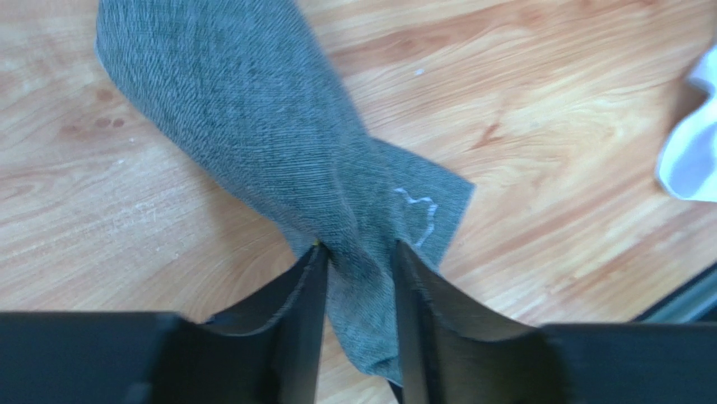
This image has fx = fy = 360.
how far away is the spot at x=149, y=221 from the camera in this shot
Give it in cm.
~16 centimetres

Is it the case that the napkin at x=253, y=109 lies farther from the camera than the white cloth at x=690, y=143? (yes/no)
no

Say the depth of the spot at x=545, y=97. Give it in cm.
~23 centimetres

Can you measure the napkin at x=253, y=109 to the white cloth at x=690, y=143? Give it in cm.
~33 centimetres

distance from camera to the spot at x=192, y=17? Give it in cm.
~12 centimetres

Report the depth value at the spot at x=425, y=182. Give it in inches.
~8 inches

